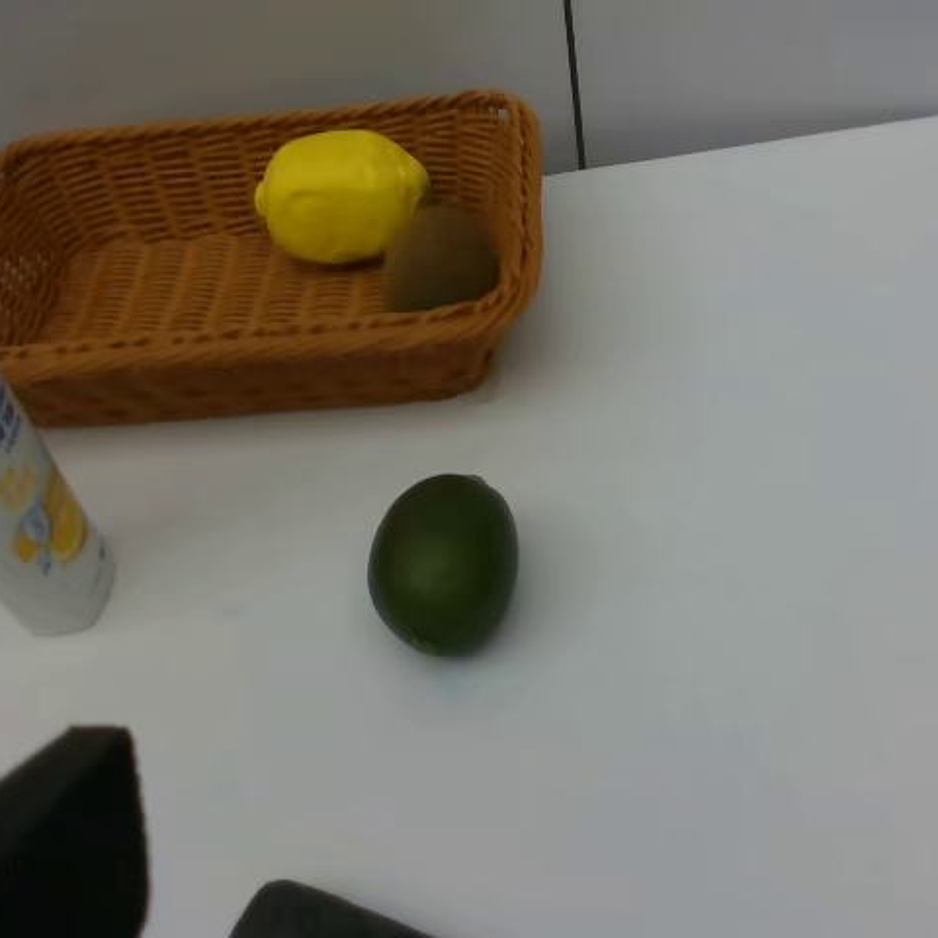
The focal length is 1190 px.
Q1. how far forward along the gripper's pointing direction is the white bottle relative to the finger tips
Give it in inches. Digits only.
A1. 11.5

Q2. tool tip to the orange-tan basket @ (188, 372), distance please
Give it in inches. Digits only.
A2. 16.8

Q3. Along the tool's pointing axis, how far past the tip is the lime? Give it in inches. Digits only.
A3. 11.2

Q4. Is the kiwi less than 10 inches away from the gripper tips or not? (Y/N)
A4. N.

